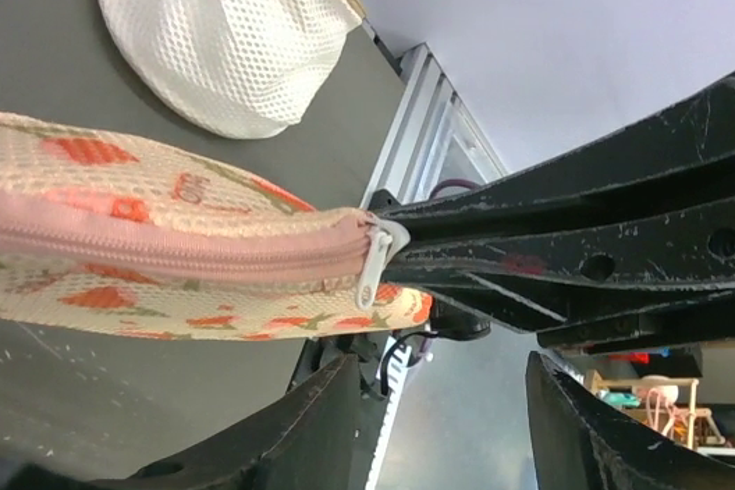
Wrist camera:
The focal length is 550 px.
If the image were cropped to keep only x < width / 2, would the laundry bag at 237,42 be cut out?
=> no
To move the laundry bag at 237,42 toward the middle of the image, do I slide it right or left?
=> right
